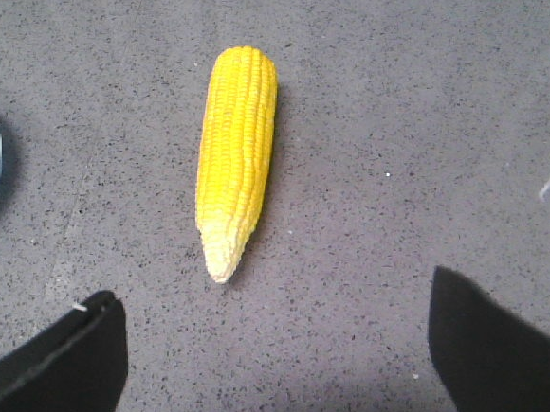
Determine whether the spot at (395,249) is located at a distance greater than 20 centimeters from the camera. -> yes
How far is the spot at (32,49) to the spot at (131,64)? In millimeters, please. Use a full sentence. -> The straight-line distance between the spot at (32,49) and the spot at (131,64) is 89 millimeters.
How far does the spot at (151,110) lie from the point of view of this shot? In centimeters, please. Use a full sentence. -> Looking through the camera, the spot at (151,110) is about 37.1 centimeters away.
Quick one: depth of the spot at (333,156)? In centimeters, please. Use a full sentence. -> The spot at (333,156) sits 35.0 centimeters from the camera.
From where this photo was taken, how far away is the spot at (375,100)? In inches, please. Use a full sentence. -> The spot at (375,100) is at a depth of 15.1 inches.
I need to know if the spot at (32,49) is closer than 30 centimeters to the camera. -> no
